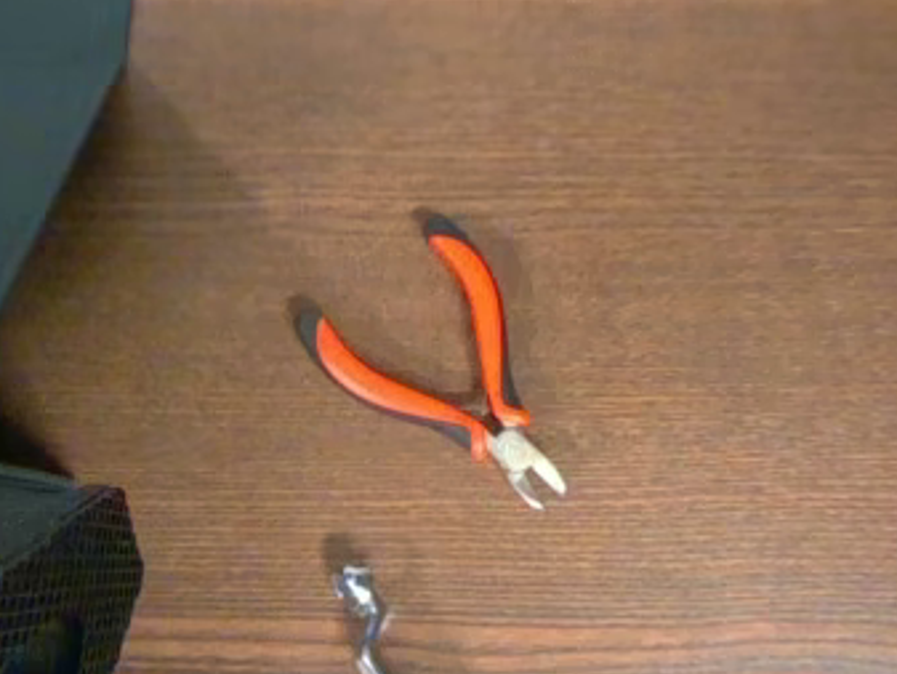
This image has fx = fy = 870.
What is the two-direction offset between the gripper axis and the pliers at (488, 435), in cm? Left by 2.2 cm, down by 12.1 cm
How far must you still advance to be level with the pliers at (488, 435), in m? Around 0.169 m
